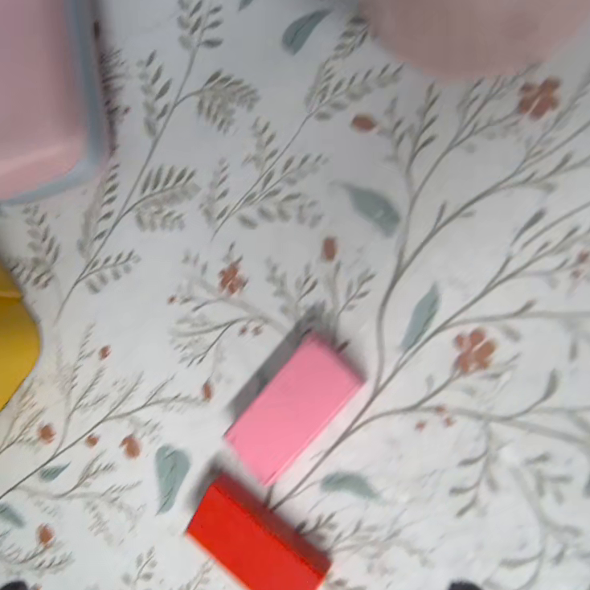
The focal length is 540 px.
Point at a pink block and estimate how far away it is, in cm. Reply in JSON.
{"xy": [297, 404], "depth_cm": 22.7}
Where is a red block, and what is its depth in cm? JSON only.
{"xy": [244, 535], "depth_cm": 23.9}
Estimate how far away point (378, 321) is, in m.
0.228
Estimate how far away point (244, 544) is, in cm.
23.9
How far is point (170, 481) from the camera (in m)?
0.271
